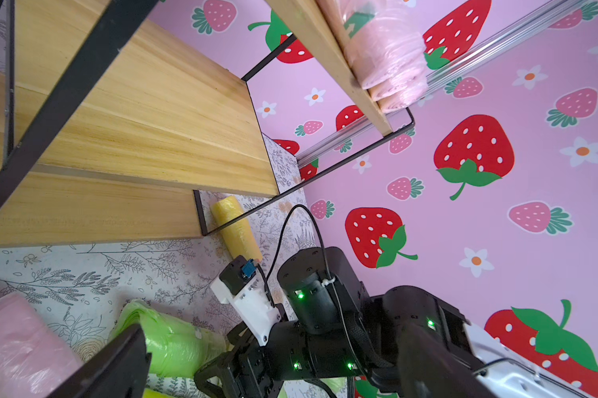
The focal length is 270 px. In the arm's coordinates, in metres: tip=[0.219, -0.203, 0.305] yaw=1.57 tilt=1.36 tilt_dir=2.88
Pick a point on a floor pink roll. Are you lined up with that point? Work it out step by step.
Floor pink roll: pixel (1, 352)
Where the gripper would land if lowered vertically: (111, 379)
Error right in the image ≈ -0.031 m
Error up in the image ≈ 0.032 m
Image right, in the arm's axes = (cos(yaw), sin(yaw)) = (cos(1.57), sin(1.57)) = (0.001, 1.000)
Image up, in the arm's axes = (-sin(yaw), cos(yaw)) = (-1.000, 0.001)
Move = error right * image right + error up * image up = -0.031 * (0.001, 1.000) + 0.032 * (-1.000, 0.001) = (-0.032, -0.031) m
Target = tip + move = (0.219, -0.203) + (-0.032, -0.031) = (0.187, -0.234) m
Distance to move = sqrt((-0.032)^2 + (-0.031)^2) = 0.045 m
Lined up (within 0.02 m)? 0.045 >= 0.02, so no
